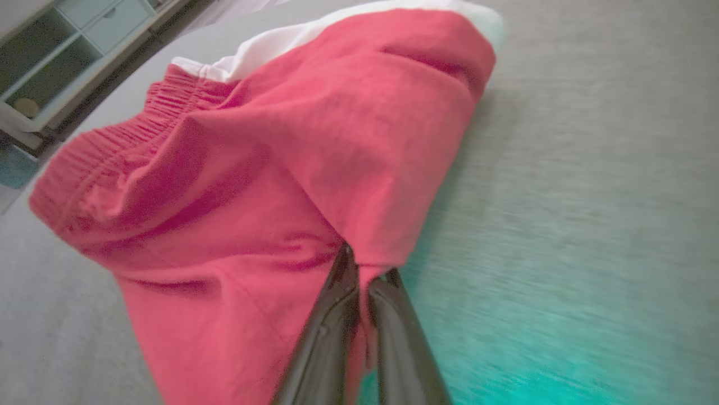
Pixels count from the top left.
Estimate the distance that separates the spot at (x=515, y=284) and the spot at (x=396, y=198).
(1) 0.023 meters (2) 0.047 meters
(2) 0.047 meters

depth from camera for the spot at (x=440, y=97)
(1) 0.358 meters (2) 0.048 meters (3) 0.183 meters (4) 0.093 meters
(4) 0.093 meters

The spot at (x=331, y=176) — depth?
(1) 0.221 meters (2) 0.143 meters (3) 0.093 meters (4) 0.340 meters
(3) 0.093 meters

